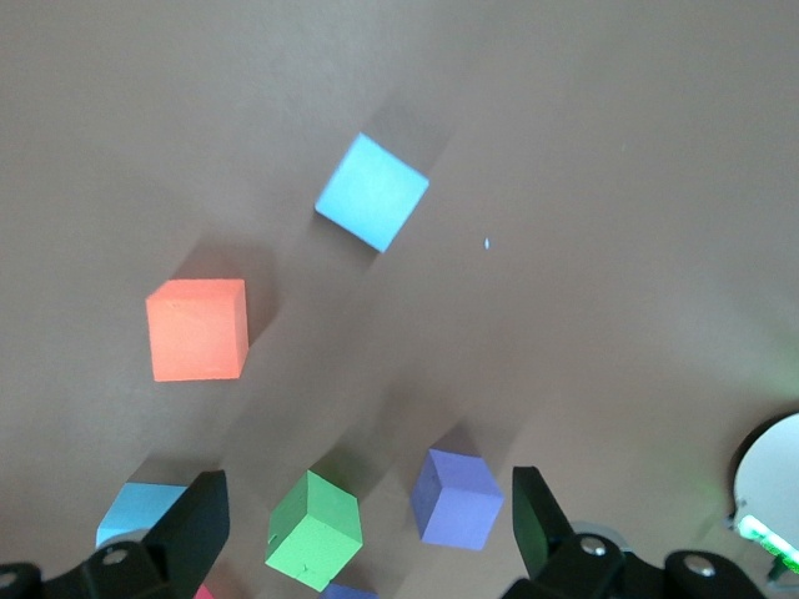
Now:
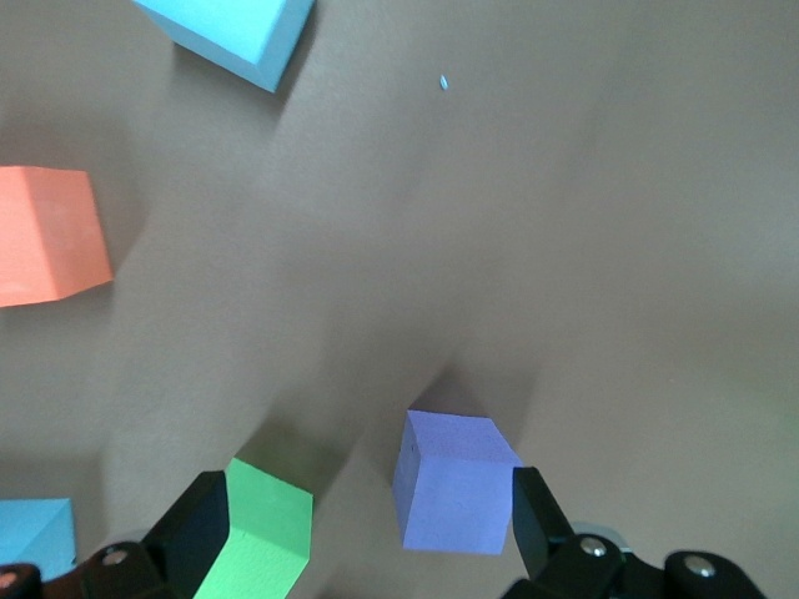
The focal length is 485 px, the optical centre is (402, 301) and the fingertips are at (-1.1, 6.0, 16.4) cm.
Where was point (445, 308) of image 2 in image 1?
[463, 385]
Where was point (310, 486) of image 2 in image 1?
[355, 492]
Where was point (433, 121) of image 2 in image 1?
[476, 267]
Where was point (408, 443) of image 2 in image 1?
[430, 472]
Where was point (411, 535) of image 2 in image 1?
[428, 534]
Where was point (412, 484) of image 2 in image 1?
[433, 501]
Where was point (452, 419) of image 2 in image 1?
[458, 458]
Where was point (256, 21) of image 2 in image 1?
[391, 228]
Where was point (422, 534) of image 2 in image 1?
[435, 533]
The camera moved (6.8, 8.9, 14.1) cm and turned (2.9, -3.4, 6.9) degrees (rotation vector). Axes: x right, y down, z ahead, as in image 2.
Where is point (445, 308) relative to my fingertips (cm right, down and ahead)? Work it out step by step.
In image 1: (463, 385)
Lens distortion: small
With the camera's turn undone = (463, 385) rotated by (-2.9, 3.4, -6.9) degrees = (505, 402)
Parallax in y = 402 - 308 = 94 px
Pixels from centre = 402 - 301 = 101 px
Depth = (focal length * move down - pixels from centre * move ahead) / parallax = (485 * 8.9 - 101 * 14.1) / 94 = (4316.5 - 1424.1) / 94 = 2892.4 / 94 = 30.8 cm
Right of the camera = (x - centre x) * depth / focal length = (445 - 402) * 30.8 / 485 = 2.7 cm
Down from the camera = (y - centre y) * depth / focal length = (308 - 301) * 30.8 / 485 = 0.4 cm
Offset = (right, down, depth) - fingertips = (2.7, 0.4, 30.8) - (-1.1, 6.0, 16.4) = (3.8, -5.6, 14.4) cm
Would closing now pinch that exact spot? no
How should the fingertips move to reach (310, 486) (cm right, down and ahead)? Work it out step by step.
In image 1: (355, 492)
Lens distortion: small
With the camera's turn undone = (355, 492) rotated by (-2.9, 3.4, -6.9) degrees = (408, 523)
Parallax in x = 408 - 310 = 98 px
Pixels from centre = 408 - 402 = 6 px
Depth = (focal length * move right - pixels from centre * move ahead) / parallax = (485 * 6.8 - 6 * 14.1) / 98 = (3298 - 84.6) / 98 = 3213.4 / 98 = 32.8 cm
Right of the camera = (x - centre x) * depth / focal length = (310 - 402) * 32.8 / 485 = -6.2 cm
Down from the camera = (y - centre y) * depth / focal length = (486 - 301) * 32.8 / 485 = 12.5 cm
Offset = (right, down, depth) - fingertips = (-6.2, 12.5, 32.8) - (-1.1, 6.0, 16.4) = (-5.1, 6.5, 16.4) cm
Would closing now pinch that exact spot? no
